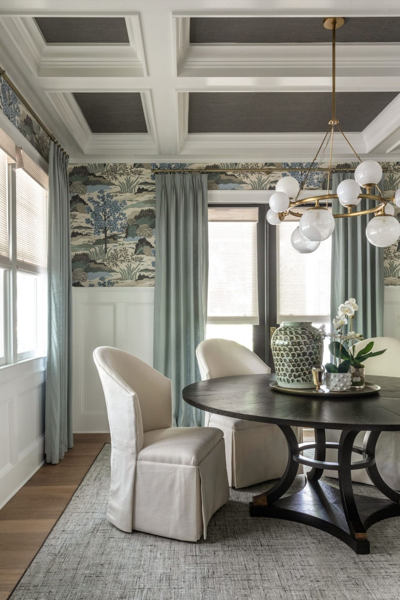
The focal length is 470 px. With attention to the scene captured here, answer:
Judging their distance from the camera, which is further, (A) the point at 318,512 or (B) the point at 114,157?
(B) the point at 114,157

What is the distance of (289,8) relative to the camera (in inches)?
91.4

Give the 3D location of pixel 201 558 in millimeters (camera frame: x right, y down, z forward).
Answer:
(8, 1166, 2109)

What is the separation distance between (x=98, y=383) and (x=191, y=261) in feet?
4.73

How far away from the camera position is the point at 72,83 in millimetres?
3031

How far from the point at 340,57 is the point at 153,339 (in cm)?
276

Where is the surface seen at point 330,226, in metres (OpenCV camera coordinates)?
(0.65, -0.37, 2.34)

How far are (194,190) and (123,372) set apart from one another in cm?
234

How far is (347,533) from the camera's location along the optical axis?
2.22 m

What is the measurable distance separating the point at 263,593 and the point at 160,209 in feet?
10.8

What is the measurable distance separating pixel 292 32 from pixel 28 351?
9.07 ft

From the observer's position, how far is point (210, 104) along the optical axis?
360 cm

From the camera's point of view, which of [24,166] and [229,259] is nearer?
[24,166]

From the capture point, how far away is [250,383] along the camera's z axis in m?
2.83

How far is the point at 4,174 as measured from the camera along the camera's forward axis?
2.95 m

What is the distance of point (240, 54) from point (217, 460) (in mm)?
2431

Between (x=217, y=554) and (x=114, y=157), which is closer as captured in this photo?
(x=217, y=554)

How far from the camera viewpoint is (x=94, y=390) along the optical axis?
4.41 m

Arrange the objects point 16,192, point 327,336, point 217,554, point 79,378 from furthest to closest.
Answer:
point 79,378, point 16,192, point 327,336, point 217,554

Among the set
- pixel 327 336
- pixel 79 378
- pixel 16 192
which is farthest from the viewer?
pixel 79 378

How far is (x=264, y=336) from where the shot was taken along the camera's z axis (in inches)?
179

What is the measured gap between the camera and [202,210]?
440 cm

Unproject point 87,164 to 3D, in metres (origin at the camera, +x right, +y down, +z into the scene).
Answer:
(-1.07, -1.30, 4.48)
